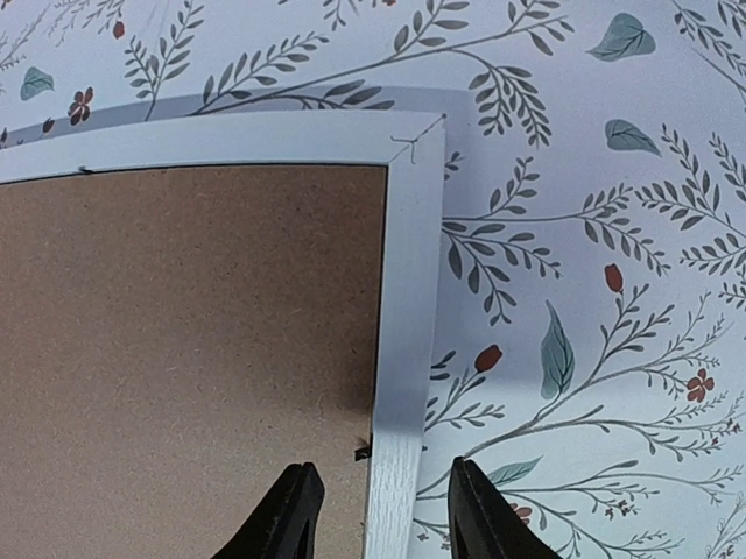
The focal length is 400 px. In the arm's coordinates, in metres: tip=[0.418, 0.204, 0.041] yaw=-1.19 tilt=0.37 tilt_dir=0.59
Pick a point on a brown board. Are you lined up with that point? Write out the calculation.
Brown board: pixel (190, 309)
Where the gripper would land: (385, 448)
Gap right in the image ≈ -0.061 m
Gap up in the image ≈ 0.042 m
Image right, in the arm's axes = (cos(yaw), sin(yaw)) = (cos(-1.19), sin(-1.19)) = (0.372, -0.928)
Image up, in the arm's axes = (-sin(yaw), cos(yaw)) = (0.928, 0.372)
Move = gap right × image right + gap up × image up = -0.061 × (0.372, -0.928) + 0.042 × (0.928, 0.372) = (0.016, 0.072) m
New position = tip + move = (0.418, 0.204) + (0.016, 0.072) = (0.434, 0.276) m
Distance to move = √(0.016² + 0.072²) = 0.074 m
Lined up (within 0.02 m)? 0.074 ≥ 0.02, so no
